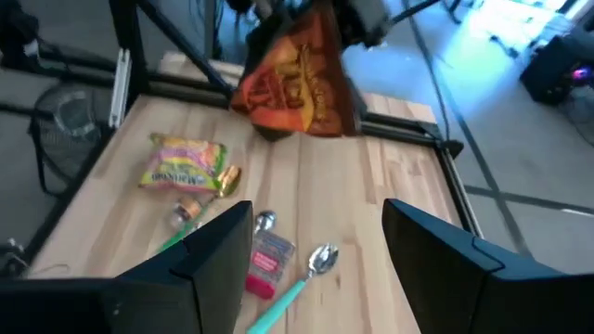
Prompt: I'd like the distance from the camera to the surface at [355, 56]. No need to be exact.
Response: ~10 ft.

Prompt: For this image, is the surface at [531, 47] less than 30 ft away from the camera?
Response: Yep.

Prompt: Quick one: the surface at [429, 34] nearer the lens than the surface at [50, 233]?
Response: Nope.

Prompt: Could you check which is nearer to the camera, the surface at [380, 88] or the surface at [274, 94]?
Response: The surface at [274, 94].

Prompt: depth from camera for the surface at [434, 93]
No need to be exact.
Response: ~9 ft.

